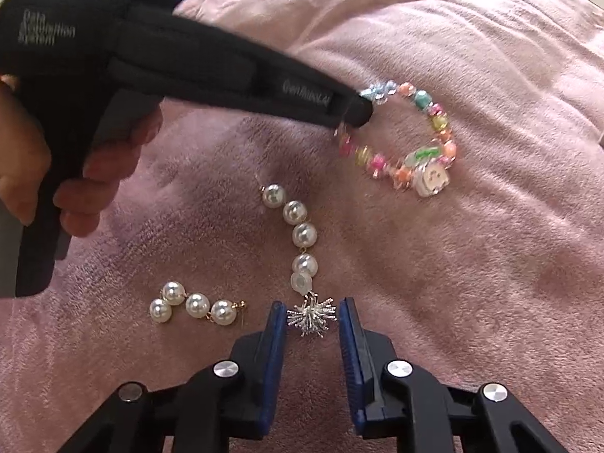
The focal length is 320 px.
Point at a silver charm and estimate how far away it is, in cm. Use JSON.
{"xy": [313, 318], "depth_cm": 13.3}
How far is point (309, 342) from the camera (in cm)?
13.0
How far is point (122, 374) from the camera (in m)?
0.125
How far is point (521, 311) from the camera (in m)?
0.118
